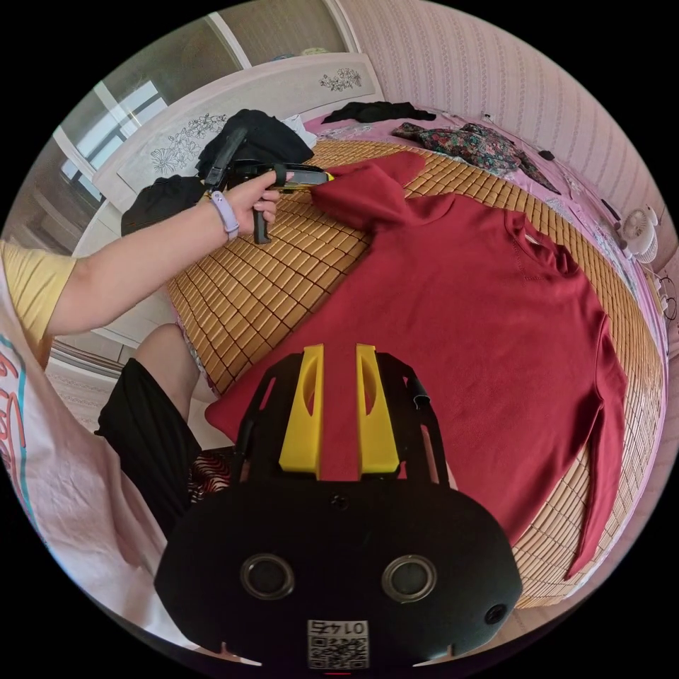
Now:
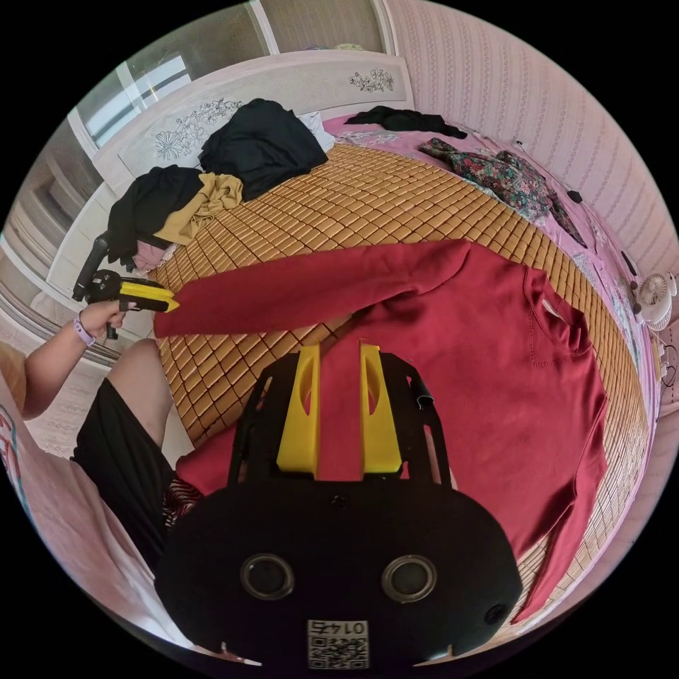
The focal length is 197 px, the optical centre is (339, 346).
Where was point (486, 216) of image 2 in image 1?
[457, 177]
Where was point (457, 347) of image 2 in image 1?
[446, 269]
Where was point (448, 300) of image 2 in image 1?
[431, 237]
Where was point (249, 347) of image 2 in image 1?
[270, 298]
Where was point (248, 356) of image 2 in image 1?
[270, 304]
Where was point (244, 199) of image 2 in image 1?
hidden
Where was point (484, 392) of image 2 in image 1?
[478, 301]
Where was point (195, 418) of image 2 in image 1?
[223, 369]
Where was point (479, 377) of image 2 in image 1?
[471, 289]
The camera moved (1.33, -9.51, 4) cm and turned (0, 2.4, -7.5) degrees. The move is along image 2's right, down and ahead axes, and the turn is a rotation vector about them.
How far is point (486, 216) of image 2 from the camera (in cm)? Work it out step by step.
Match in image 1: (457, 177)
Lens distortion: too large to triangulate
Depth by eye ≈ 30.0 cm
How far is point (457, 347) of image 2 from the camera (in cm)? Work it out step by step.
Match in image 1: (446, 269)
Lens distortion: too large to triangulate
Depth by eye ≈ 22.3 cm
